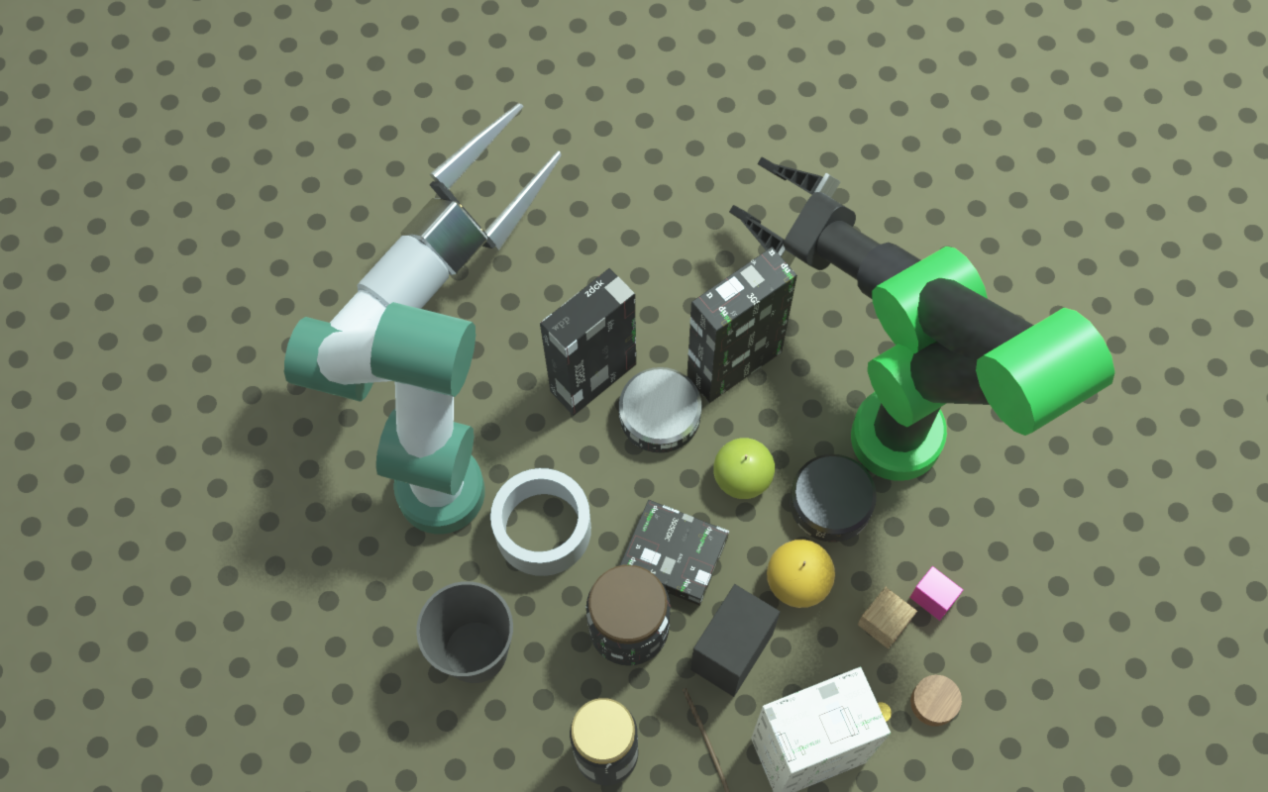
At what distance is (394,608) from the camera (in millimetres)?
1540

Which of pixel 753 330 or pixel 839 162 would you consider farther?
pixel 839 162

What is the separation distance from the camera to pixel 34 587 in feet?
5.089

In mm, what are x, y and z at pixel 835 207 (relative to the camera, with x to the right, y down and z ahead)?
(196, -184, 1501)

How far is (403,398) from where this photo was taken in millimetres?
1384

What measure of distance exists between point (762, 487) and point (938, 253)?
298 mm

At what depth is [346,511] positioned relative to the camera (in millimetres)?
1579

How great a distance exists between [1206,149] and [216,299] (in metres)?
1.110

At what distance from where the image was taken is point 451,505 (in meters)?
1.543

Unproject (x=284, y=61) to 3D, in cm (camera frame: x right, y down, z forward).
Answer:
(-40.4, -38.7, 178.6)

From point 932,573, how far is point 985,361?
361 millimetres

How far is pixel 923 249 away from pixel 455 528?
0.592 meters

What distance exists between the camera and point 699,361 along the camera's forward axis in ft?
5.108

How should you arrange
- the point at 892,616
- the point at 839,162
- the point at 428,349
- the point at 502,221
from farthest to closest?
the point at 839,162
the point at 502,221
the point at 892,616
the point at 428,349

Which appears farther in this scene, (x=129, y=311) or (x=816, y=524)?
(x=129, y=311)

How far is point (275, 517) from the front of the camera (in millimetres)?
1577

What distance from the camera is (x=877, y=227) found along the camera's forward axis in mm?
1698
